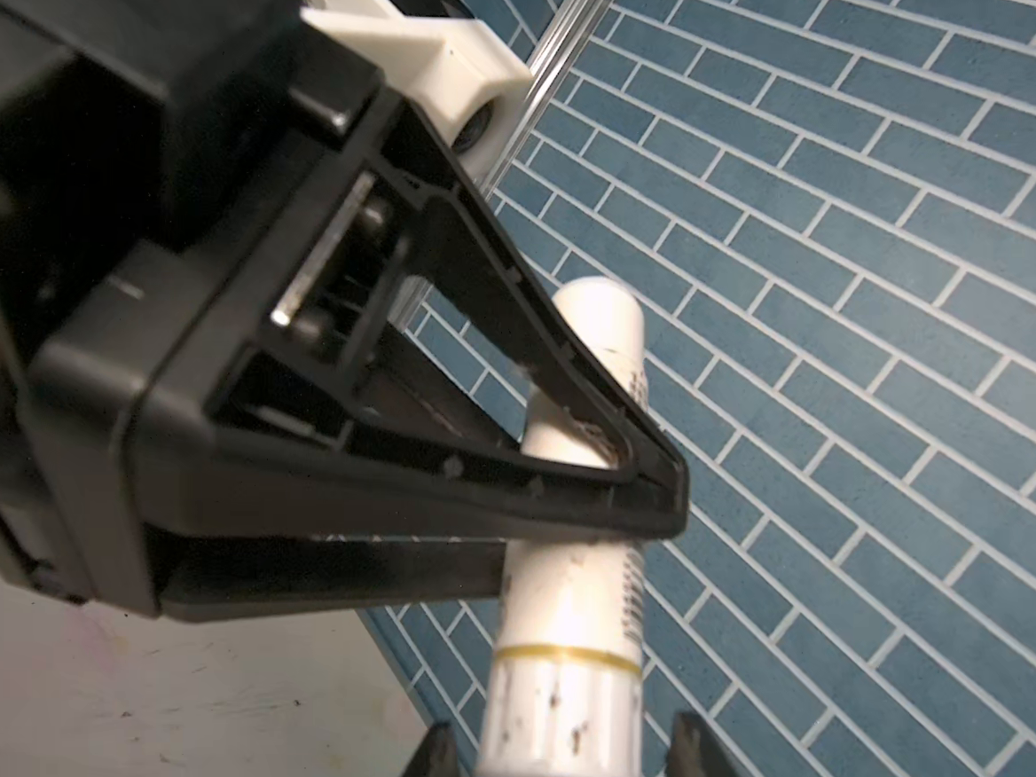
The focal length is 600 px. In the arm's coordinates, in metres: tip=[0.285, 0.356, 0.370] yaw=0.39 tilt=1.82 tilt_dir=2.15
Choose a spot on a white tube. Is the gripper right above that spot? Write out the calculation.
White tube: at (568, 612)
Where the gripper would land: (551, 747)
Error right in the image ≈ -0.010 m (measured in the arm's xy plane; from this camera angle, the point appears right of the landing spot)
Error up in the image ≈ 0.001 m
Image right, in the arm's axes = (cos(yaw), sin(yaw)) = (cos(0.39), sin(0.39)) = (0.925, 0.380)
Image up, in the arm's axes = (-sin(yaw), cos(yaw)) = (-0.380, 0.925)
Move = error right × image right + error up × image up = -0.010 × (0.925, 0.380) + 0.001 × (-0.380, 0.925) = (-0.010, -0.003) m
New position = tip + move = (0.285, 0.356) + (-0.010, -0.003) = (0.275, 0.353) m
Length of the move = √((-0.010)² + (-0.003)²) = 0.010 m
Lined up (within 0.02 m)? 0.010 < 0.02, so yes
